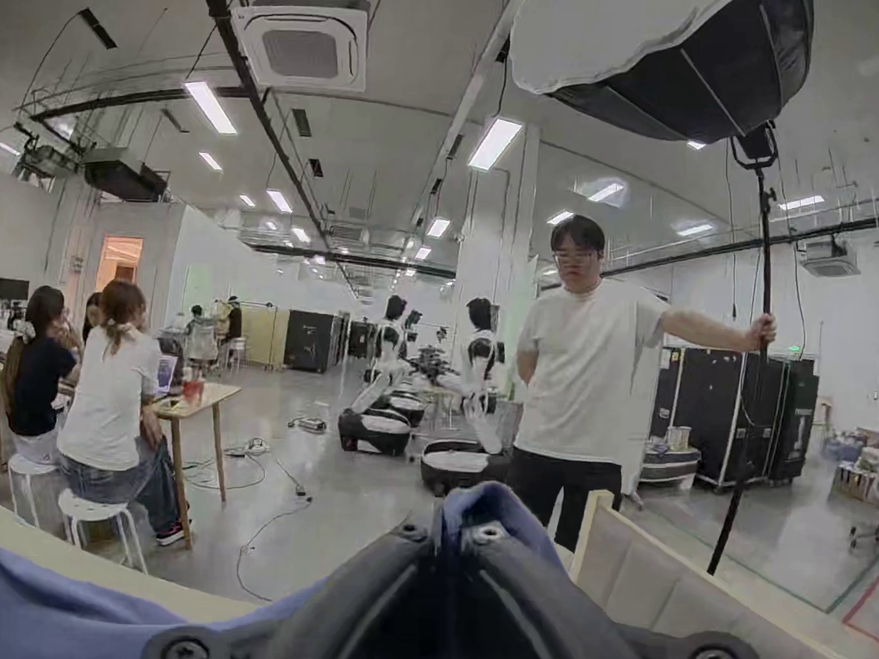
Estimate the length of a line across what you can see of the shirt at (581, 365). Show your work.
Real size ≈ 67.8 cm
Edges: (555, 457), (607, 280)
Apparent size = √((607 − 555)² + (457 − 280)²) = 184 px
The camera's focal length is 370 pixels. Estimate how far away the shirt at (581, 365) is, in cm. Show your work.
Distance = focal length × real size / apparent size = 370 × 67.8 / 184 = 136.3 cm
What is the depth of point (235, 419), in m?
3.494
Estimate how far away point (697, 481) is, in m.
3.192
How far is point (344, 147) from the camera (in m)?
6.293
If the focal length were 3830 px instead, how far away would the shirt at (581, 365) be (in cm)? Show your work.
Distance = focal length × real size / apparent size = 3830 × 67.8 / 184 = 1411.3 cm
